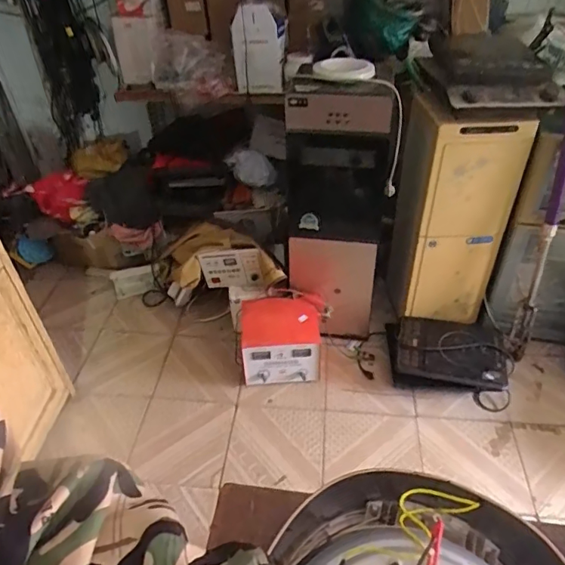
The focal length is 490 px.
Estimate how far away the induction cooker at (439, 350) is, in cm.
165.9
